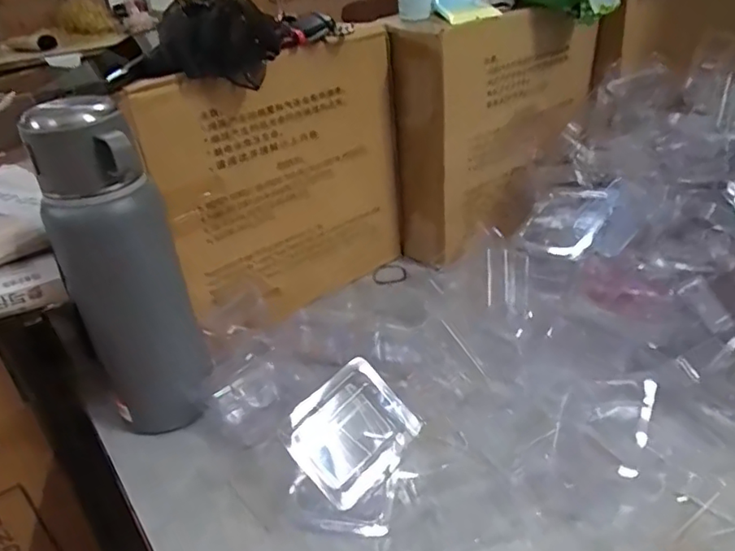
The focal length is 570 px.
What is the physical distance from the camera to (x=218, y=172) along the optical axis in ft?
1.785

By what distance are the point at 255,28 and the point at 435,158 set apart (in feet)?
0.831

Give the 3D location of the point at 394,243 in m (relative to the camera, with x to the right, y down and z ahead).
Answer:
(0.034, -0.041, 0.725)

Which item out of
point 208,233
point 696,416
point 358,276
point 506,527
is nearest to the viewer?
point 506,527

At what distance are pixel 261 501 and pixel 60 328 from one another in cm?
39.6

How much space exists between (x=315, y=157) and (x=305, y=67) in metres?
0.091

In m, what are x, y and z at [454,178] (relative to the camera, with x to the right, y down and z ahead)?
(0.098, -0.110, 0.649)

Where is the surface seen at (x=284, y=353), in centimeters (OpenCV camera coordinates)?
(-7.9, 7.4, 54.9)

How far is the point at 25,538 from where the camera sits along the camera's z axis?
635 mm

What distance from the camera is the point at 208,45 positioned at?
1.602ft

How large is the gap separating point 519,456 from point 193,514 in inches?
10.04

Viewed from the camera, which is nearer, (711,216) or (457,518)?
(457,518)

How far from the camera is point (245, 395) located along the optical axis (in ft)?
1.730

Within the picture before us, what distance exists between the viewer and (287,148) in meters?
0.576

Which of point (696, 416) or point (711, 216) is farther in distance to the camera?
point (711, 216)

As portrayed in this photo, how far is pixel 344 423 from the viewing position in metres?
0.441

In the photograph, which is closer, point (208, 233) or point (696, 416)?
point (696, 416)

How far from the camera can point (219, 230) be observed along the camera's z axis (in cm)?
56.4

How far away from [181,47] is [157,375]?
296mm

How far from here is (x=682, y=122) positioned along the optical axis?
0.634 metres

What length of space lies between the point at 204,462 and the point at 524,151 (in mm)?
508

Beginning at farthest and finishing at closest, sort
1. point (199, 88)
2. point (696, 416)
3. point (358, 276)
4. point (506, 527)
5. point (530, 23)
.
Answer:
point (358, 276) → point (530, 23) → point (199, 88) → point (696, 416) → point (506, 527)

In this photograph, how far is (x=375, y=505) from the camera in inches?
16.27
